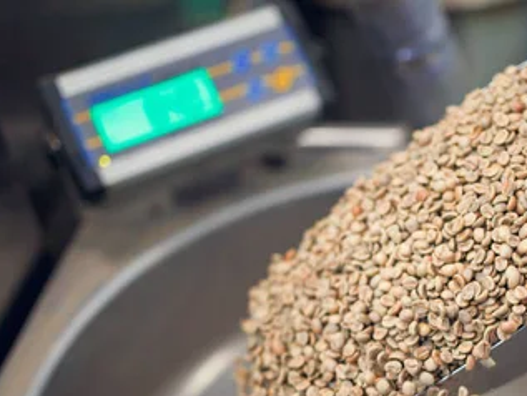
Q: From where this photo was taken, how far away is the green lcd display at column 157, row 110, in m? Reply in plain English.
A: Maybe 0.967 metres.
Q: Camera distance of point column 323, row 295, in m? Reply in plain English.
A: It's roughly 0.857 metres from the lens.
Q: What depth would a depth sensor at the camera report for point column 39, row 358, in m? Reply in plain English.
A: Roughly 0.930 metres from the viewpoint.
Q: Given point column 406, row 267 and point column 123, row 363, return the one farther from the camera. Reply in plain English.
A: Point column 123, row 363 is the farther one.
